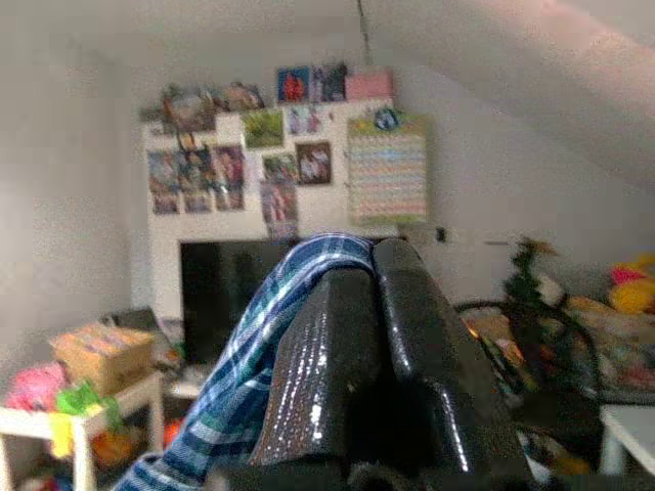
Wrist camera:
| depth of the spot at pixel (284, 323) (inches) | 3.6 |
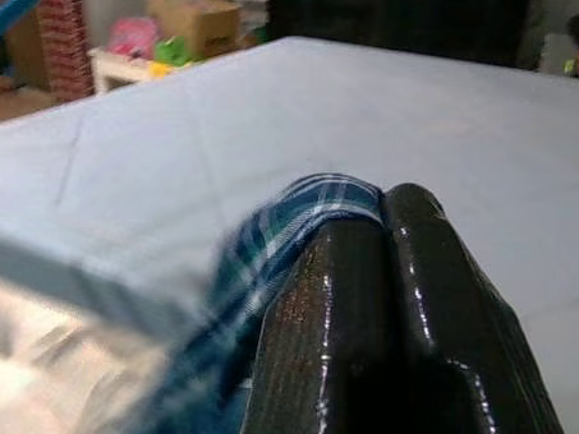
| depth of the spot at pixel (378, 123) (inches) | 21.0 |
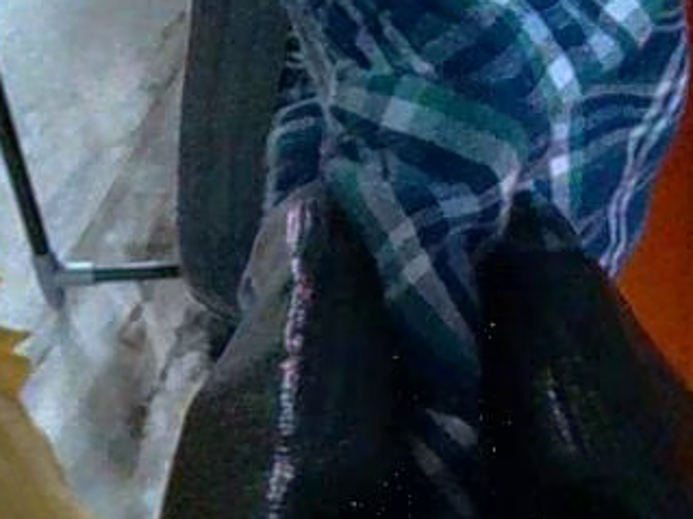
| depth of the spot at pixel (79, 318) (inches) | 34.6 |
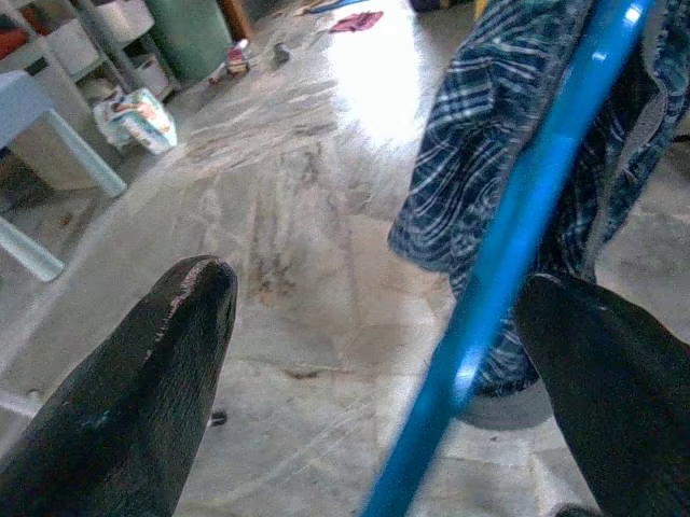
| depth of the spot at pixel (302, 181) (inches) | 56.5 |
